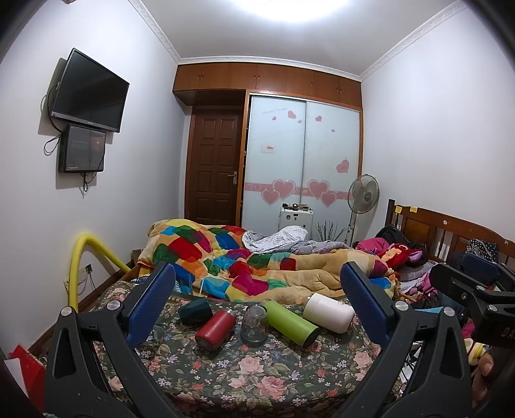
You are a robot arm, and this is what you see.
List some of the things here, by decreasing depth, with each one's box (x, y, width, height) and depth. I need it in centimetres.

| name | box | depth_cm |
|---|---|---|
| brown wooden door | [185, 110, 57, 115] | 293.4 |
| brown wooden door | [339, 77, 23, 30] | 219.6 |
| brown wooden door | [314, 71, 26, 31] | 218.8 |
| brown wooden door | [286, 67, 28, 29] | 218.1 |
| brown wooden door | [256, 64, 32, 28] | 217.2 |
| brown wooden door | [230, 63, 28, 26] | 216.4 |
| brown wooden door | [199, 63, 31, 26] | 215.8 |
| brown wooden door | [173, 64, 30, 27] | 215.0 |
| electric fan | [344, 174, 35, 71] | 187.8 |
| colorful patchwork blanket | [138, 219, 258, 85] | 106.4 |
| white cylindrical bottle | [303, 293, 52, 40] | 44.4 |
| clear glass cup | [240, 305, 29, 40] | 41.6 |
| green cylindrical bottle | [261, 299, 59, 49] | 39.3 |
| red bottle | [195, 309, 41, 42] | 36.7 |

